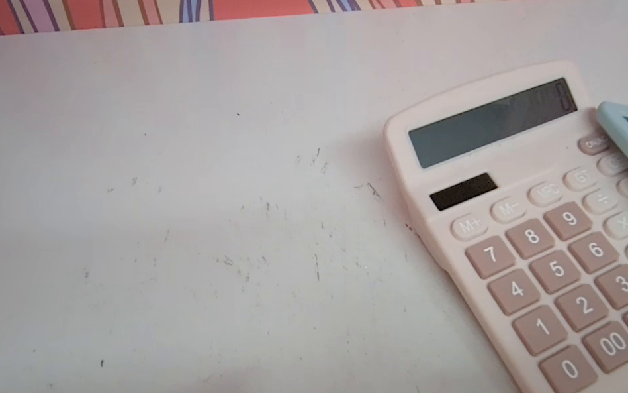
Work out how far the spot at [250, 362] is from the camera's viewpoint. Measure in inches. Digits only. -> 7.2
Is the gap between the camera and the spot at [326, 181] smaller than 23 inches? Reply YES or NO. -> YES.
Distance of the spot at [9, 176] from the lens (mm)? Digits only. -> 276
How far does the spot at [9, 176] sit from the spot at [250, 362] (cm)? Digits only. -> 19.2
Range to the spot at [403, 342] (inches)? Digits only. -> 7.2
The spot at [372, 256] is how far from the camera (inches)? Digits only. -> 8.4
